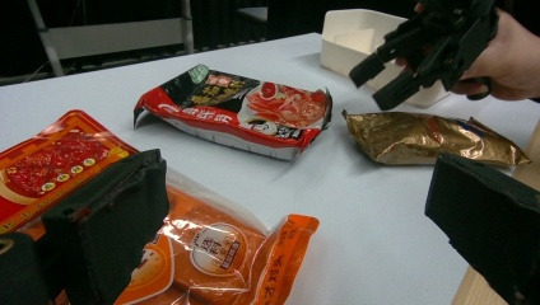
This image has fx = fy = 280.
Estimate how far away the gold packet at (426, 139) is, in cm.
29.9
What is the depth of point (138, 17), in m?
1.792
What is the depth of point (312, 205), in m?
0.234
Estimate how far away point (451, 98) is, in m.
0.453
